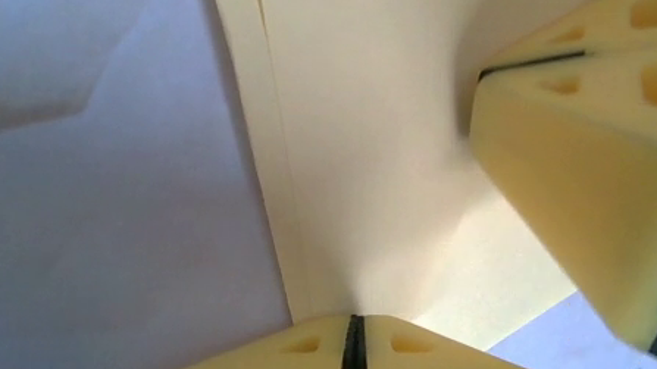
Say whether I should move up or down, in my camera's view, to point at the yellow paper at (x=403, y=9). Reply in plain English.
Should be up.
